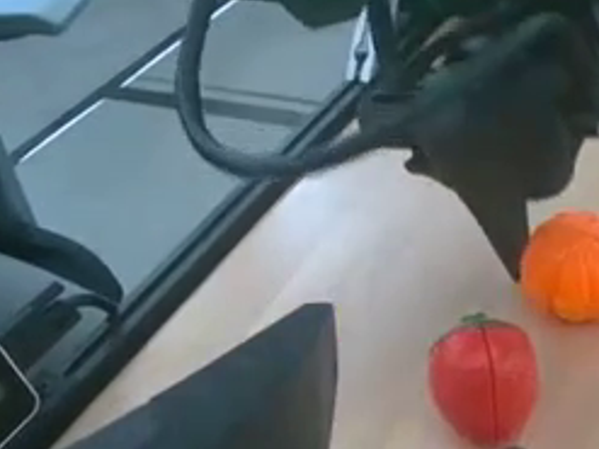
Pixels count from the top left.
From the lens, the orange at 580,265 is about 32.3cm away.
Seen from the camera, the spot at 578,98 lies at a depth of 25.0cm.
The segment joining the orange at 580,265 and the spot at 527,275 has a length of 2.6cm.
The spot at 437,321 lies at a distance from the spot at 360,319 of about 3.8cm.
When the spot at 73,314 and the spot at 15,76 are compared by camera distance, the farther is the spot at 15,76.
